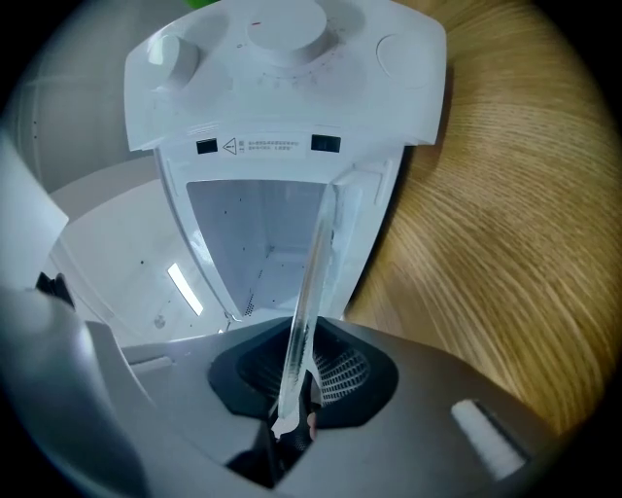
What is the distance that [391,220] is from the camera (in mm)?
151

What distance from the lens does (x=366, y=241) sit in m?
0.154

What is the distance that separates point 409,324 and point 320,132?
6.79 inches

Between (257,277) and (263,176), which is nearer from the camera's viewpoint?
(263,176)

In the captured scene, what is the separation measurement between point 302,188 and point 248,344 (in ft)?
1.179

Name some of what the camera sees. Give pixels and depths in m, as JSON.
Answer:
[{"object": "warning label", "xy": [261, 147], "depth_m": 0.102}]

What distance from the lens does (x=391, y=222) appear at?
151 mm

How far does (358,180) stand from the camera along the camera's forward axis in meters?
0.116

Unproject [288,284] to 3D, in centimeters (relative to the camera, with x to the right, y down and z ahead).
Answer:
(-6.1, 10.4, 38.7)

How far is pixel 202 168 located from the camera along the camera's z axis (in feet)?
0.361

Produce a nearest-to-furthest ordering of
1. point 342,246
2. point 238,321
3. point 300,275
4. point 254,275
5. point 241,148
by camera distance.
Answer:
point 241,148 → point 342,246 → point 238,321 → point 254,275 → point 300,275

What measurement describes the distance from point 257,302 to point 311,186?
0.315m

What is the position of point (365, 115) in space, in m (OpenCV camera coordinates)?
(0.039, -0.092, 0.080)

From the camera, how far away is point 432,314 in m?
0.082

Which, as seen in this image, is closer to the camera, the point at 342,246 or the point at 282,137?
the point at 282,137

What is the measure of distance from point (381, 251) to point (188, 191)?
23.1 centimetres

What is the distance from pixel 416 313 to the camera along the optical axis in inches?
3.93

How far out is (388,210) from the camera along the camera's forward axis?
15.6 cm
